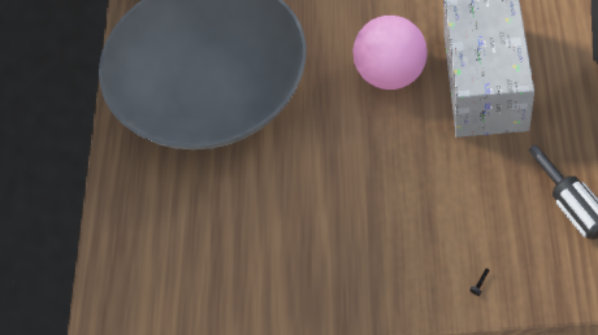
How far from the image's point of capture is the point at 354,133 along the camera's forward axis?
932 millimetres

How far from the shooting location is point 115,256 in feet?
2.96

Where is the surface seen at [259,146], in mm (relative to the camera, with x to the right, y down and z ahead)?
(-35, -19, 938)

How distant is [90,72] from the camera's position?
1728 millimetres

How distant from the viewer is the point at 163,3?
0.98m

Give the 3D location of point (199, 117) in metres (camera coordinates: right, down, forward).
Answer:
(-0.089, -0.046, 0.955)

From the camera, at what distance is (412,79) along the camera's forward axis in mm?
921

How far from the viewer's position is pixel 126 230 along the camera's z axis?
2.994 feet

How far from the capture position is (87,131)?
169.9cm

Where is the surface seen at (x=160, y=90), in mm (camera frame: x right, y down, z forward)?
(-127, -72, 974)

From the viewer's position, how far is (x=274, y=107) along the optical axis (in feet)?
3.06

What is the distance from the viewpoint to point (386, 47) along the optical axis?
897mm
